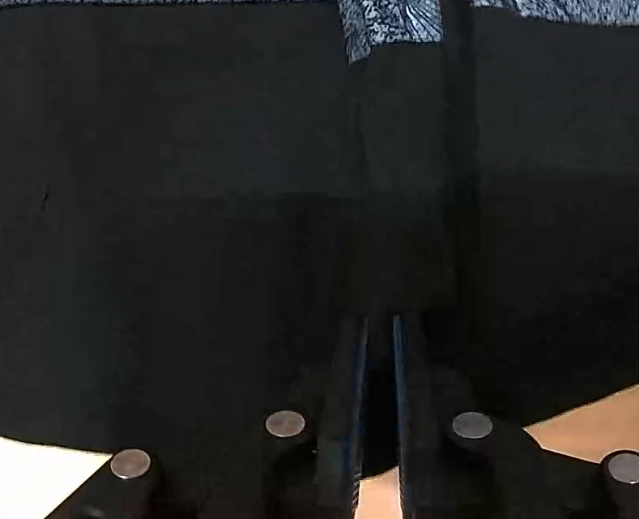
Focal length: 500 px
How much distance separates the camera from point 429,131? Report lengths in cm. 13.8
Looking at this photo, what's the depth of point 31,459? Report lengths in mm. 159
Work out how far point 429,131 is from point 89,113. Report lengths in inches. 4.7
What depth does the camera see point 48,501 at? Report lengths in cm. 15.8
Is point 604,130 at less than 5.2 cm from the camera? no
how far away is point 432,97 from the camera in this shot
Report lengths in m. 0.139
